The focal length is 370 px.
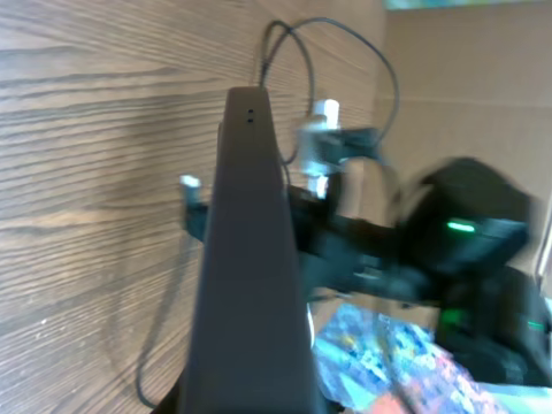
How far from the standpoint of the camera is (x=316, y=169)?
265 millimetres

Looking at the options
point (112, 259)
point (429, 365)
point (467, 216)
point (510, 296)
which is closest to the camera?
point (467, 216)

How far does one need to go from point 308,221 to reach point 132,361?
0.246 m

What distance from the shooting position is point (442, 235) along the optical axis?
0.820ft

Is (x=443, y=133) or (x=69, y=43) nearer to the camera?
(x=69, y=43)

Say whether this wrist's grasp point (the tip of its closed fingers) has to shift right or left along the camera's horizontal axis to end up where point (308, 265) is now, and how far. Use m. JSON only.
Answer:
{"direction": "right", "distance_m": 0.029}

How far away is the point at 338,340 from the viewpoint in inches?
47.68

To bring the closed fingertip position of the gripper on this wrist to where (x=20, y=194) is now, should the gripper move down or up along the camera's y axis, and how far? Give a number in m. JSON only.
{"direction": "up", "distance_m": 0.042}

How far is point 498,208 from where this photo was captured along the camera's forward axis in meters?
0.238

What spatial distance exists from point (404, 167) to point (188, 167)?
0.763m

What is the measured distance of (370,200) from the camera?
42.59 inches

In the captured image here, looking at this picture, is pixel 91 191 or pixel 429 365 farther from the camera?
pixel 429 365

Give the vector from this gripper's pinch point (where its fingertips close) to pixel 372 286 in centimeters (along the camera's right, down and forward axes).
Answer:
(7.9, 2.6, 19.1)

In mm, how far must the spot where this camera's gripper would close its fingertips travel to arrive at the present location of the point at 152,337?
340

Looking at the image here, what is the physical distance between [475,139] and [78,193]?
36.09 inches

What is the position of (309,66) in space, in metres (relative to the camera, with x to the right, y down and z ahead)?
(0.054, -0.230, 0.614)

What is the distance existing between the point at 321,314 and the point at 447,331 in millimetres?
719

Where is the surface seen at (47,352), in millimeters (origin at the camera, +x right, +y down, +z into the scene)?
(-181, 116, 284)

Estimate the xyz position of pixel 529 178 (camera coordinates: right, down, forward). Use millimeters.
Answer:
(582, -65, 888)

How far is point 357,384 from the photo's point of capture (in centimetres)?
122.0

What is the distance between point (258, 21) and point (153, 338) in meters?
0.393

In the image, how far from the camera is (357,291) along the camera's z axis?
290 mm

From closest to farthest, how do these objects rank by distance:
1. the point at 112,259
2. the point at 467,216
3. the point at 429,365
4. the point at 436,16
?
the point at 467,216
the point at 112,259
the point at 436,16
the point at 429,365

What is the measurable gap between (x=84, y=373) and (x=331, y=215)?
0.257 metres

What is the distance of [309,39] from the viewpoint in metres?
0.598

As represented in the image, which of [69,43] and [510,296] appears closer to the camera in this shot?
[69,43]

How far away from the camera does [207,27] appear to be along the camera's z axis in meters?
0.381
